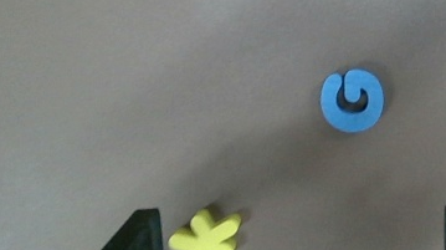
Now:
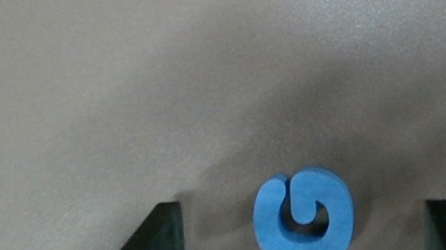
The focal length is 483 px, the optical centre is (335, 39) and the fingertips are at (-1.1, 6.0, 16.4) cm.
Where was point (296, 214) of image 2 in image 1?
[348, 96]
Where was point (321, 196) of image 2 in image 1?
[364, 85]
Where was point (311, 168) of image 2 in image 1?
[357, 68]
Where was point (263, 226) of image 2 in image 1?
[327, 103]
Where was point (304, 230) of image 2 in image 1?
[353, 106]
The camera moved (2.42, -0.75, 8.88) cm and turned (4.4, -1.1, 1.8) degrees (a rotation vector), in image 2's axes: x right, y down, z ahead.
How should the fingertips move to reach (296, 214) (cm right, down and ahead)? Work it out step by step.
Match in image 1: (348, 96)
Lens distortion: small
Corrected for the turn = (348, 96) rotated by (-4.4, 1.1, -1.8) degrees = (360, 133)
Parallax in y = 133 - 214 = -81 px
Pixels from centre = 133 - 39 = 94 px
Depth = (focal length * move down - pixels from centre * move ahead) / parallax = (483 * (-0.75) - 94 * 8.88) / (-81) = (-362.25 - 834.72) / (-81) = -1196.97 / (-81) = 14.8 cm
Right of the camera = (x - centre x) * depth / focal length = (296 - 335) * 14.8 / 483 = -1.2 cm
Down from the camera = (y - centre y) * depth / focal length = (214 - 39) * 14.8 / 483 = 5.4 cm
From the fingertips = (right, down, depth) - fingertips = (-1.2, 5.4, 14.8) - (-1.1, 6.0, 16.4) = (-0.1, -0.6, -1.6) cm
Would the fingertips close on that exact spot? yes
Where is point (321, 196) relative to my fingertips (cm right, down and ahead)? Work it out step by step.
Match in image 1: (364, 85)
Lens distortion: small
Corrected for the turn = (364, 85) rotated by (-4.4, 1.1, -1.8) degrees = (376, 122)
Parallax in y = 122 - 196 = -74 px
Pixels from centre = 122 - 39 = 83 px
Depth = (focal length * move down - pixels from centre * move ahead) / parallax = (483 * (-0.75) - 83 * 8.88) / (-74) = (-362.25 - 737.04) / (-74) = -1099.29 / (-74) = 14.9 cm
Right of the camera = (x - centre x) * depth / focal length = (321 - 335) * 14.9 / 483 = -0.4 cm
Down from the camera = (y - centre y) * depth / focal length = (196 - 39) * 14.9 / 483 = 4.8 cm
From the fingertips = (right, down, depth) - fingertips = (-0.4, 4.8, 14.9) - (-1.1, 6.0, 16.4) = (0.7, -1.2, -1.5) cm
Would the fingertips close on that exact spot? maybe
